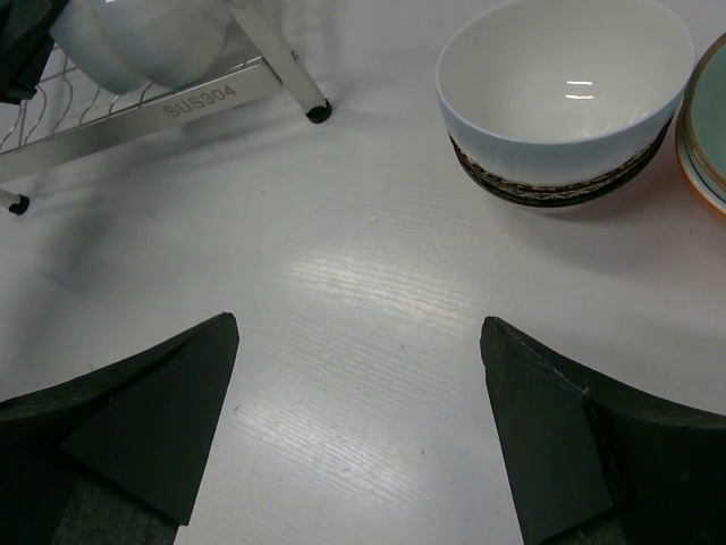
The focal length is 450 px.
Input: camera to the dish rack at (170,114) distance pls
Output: 36.7 cm
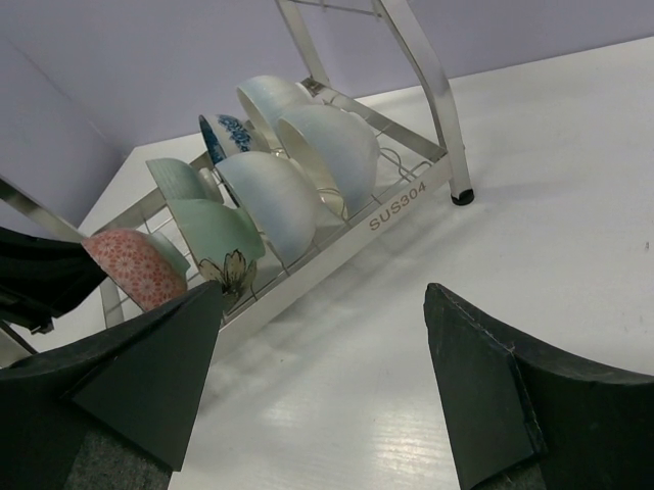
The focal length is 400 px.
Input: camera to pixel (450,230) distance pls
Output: 41.0 cm
